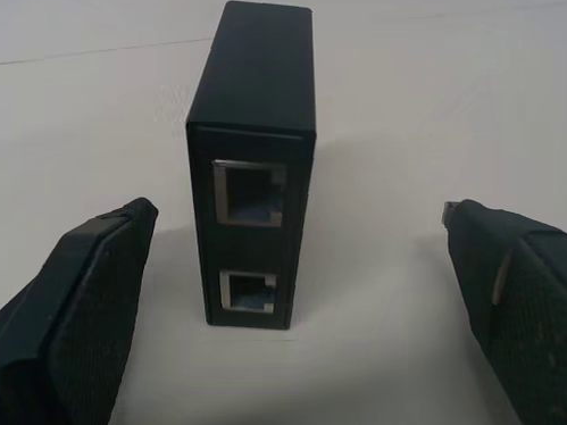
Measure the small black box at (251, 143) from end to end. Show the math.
Real size: about 7.3 cm
Edges: (251, 2), (251, 327)
Size in pixels = 327 - 2 = 325 px
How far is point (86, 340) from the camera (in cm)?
6.4
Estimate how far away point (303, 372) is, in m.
0.090
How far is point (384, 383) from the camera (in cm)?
8.8
